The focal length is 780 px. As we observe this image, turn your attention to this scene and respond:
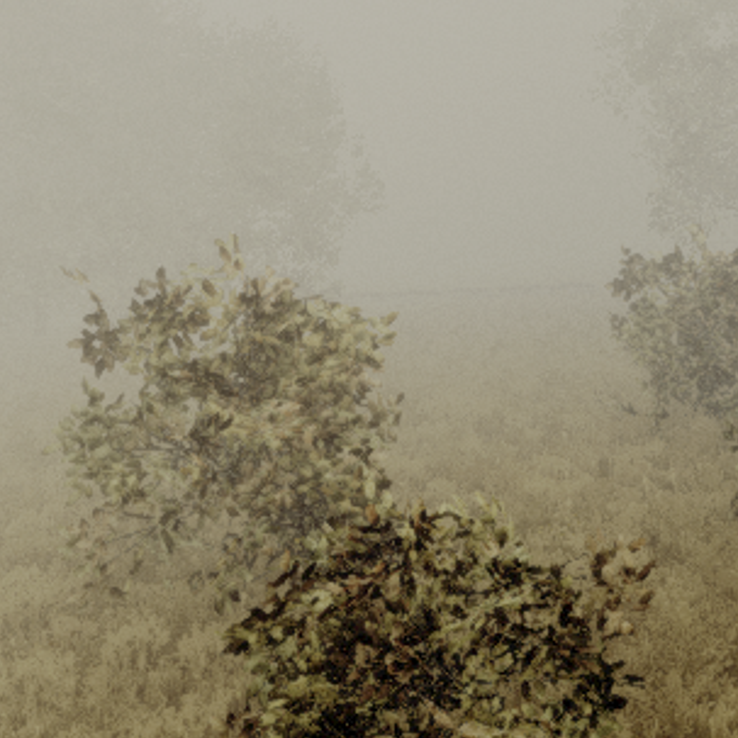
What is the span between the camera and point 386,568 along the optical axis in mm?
3648

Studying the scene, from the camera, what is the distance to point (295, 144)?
100 ft

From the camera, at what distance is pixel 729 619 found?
22.2 feet

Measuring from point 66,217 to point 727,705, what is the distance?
27791mm

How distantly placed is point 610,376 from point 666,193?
12.1 metres

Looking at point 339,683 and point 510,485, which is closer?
point 339,683

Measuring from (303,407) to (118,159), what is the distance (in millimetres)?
23012

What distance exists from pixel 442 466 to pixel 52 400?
36.0 ft

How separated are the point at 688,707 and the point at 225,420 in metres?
4.19

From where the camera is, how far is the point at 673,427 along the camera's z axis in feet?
45.4

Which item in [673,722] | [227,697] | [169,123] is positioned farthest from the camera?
[169,123]

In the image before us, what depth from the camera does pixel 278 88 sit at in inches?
1140

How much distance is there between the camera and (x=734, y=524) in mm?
8850

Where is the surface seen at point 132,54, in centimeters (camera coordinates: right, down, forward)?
(-901, -1220, 2964)

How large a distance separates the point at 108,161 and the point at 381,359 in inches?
985

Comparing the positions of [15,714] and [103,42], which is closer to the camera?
[15,714]

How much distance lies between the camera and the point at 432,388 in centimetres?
1877

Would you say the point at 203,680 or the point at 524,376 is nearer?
the point at 203,680

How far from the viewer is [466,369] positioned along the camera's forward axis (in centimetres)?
2076

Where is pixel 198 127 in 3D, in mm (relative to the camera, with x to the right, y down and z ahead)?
(-6820, -9885, 31290)

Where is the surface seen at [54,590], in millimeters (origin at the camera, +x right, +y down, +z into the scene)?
(-3110, 2157, 8392)

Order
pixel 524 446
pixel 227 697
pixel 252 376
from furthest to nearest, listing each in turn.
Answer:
pixel 524 446 > pixel 252 376 > pixel 227 697

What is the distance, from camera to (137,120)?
30072mm
